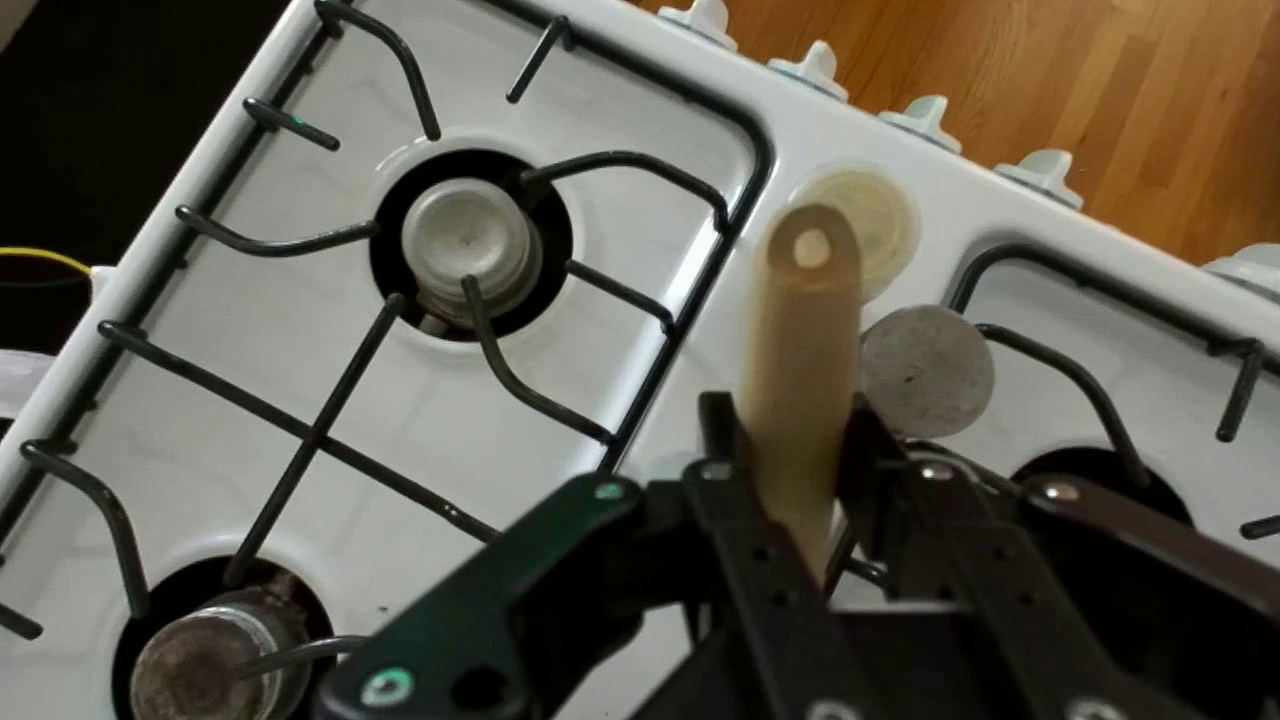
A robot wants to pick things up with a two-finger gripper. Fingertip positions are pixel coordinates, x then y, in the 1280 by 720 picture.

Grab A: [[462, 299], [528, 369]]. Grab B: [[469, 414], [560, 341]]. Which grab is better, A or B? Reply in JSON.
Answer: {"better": "B", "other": "finger_hits_object"}

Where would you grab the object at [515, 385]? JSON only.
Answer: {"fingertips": [[495, 407], [546, 364]]}

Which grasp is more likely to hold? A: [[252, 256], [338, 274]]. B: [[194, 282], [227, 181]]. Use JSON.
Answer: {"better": "B", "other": "too_narrow"}

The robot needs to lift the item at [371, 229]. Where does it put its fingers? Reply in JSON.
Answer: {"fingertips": [[267, 200], [274, 314]]}

